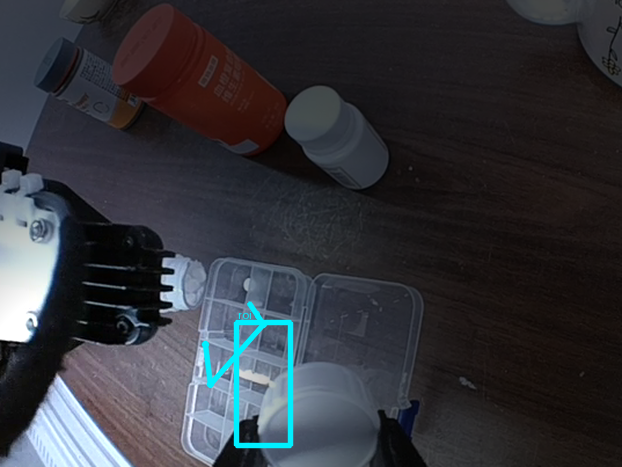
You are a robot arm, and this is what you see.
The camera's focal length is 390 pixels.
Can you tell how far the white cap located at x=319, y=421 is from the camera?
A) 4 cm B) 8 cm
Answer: B
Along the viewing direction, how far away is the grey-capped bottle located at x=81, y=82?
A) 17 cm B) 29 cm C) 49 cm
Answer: B
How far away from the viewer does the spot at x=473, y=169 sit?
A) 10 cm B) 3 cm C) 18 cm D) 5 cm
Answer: C
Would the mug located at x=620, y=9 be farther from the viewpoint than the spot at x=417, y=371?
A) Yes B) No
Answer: B
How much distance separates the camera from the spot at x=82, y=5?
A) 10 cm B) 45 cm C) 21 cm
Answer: B
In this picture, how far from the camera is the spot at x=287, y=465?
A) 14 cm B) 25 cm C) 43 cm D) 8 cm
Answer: D
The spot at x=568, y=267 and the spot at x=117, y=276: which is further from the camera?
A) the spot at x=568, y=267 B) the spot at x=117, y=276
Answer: A
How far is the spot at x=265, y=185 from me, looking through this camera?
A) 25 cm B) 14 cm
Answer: A
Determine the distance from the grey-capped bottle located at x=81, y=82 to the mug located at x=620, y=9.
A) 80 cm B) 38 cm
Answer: B
